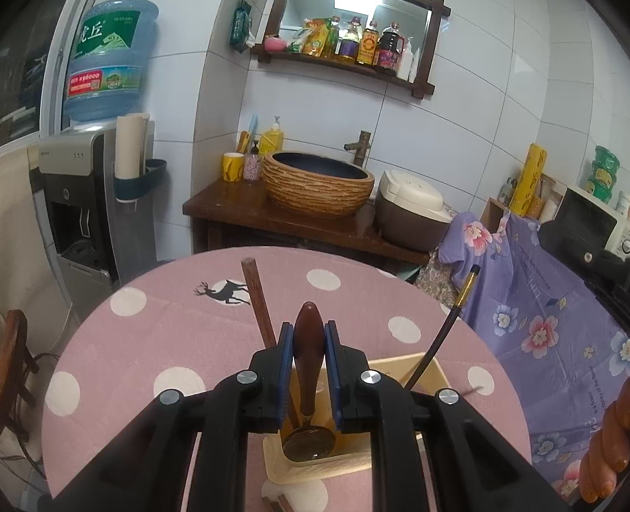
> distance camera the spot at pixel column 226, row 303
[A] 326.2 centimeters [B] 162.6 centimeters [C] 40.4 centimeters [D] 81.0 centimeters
[C]
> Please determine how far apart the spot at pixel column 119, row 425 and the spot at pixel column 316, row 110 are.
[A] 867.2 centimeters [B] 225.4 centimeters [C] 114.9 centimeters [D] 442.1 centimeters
[C]
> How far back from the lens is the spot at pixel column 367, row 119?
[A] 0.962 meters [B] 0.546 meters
[A]
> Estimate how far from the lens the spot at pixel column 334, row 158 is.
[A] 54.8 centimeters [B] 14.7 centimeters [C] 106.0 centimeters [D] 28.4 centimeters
[C]
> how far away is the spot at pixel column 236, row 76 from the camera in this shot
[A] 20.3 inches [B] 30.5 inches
[B]
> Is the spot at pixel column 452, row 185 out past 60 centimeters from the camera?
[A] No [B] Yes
[B]
